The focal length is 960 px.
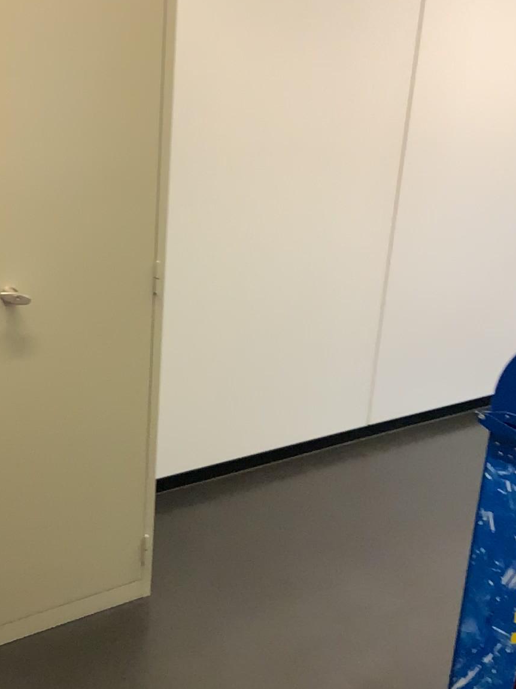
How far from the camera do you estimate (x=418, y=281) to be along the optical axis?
3.82m

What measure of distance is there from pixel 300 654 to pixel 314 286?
4.57ft

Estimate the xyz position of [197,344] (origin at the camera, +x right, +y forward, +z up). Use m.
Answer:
(-0.20, 3.21, 0.00)

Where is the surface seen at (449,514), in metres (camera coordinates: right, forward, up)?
(0.67, 3.40, -0.60)

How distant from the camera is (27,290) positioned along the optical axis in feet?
7.24

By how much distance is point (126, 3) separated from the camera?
7.05ft

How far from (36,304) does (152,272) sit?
0.33 m

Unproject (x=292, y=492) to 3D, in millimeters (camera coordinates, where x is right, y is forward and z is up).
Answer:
(121, 3437, -530)

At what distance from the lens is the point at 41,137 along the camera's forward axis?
2.11m

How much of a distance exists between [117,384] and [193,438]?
0.91 metres

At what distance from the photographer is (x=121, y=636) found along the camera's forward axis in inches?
100

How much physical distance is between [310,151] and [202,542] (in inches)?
53.4

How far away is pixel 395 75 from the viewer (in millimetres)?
3408

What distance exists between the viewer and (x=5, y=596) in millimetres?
2439

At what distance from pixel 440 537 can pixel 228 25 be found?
5.88ft

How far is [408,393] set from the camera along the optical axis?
400 centimetres

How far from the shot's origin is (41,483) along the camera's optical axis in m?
2.40
